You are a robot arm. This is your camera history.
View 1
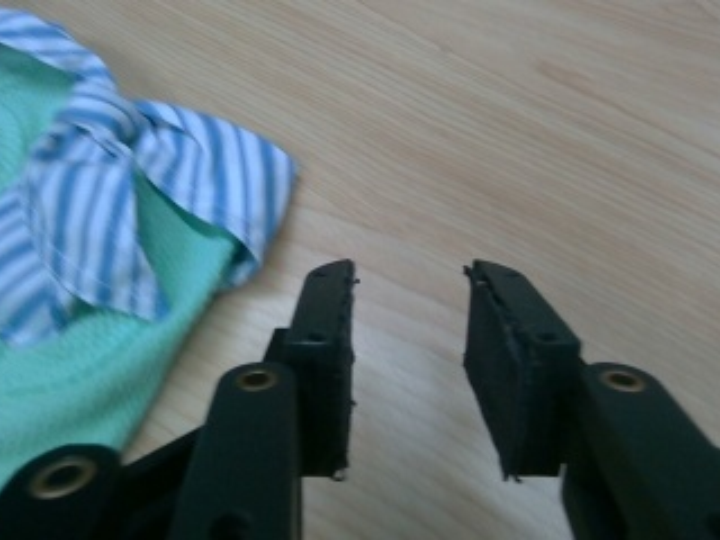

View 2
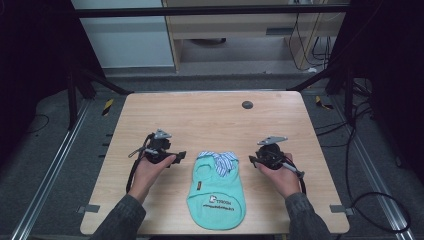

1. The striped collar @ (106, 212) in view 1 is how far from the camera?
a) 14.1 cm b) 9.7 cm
a) 14.1 cm
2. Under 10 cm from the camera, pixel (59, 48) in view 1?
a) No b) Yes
a) No
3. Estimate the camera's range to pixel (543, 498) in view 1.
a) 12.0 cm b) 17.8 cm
a) 12.0 cm
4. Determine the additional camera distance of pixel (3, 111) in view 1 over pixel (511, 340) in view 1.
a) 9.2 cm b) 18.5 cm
a) 9.2 cm
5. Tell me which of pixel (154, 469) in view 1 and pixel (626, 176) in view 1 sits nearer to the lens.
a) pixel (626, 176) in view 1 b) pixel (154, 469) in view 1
b) pixel (154, 469) in view 1
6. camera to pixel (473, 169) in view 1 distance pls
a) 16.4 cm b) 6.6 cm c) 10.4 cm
a) 16.4 cm
